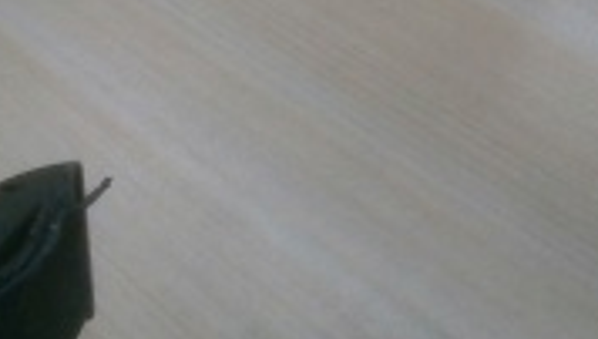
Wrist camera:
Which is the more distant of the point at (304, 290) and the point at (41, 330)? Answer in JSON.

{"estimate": "point at (304, 290)"}

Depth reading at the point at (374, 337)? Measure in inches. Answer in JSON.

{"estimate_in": 5.2}

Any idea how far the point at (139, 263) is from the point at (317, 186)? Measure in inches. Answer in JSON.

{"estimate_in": 1.5}

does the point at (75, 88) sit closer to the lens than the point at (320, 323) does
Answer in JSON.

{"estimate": false}

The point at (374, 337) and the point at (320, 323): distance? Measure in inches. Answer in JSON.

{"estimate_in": 0.4}

